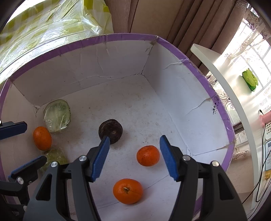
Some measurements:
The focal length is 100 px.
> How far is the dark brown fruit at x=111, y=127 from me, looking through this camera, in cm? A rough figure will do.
16 cm
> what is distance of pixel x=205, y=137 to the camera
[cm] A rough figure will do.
16 cm
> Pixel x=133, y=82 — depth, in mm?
243 mm
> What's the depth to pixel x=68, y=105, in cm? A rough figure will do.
16 cm
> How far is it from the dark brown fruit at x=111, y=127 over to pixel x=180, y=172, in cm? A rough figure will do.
12 cm
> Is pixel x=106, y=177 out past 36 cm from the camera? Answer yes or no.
no
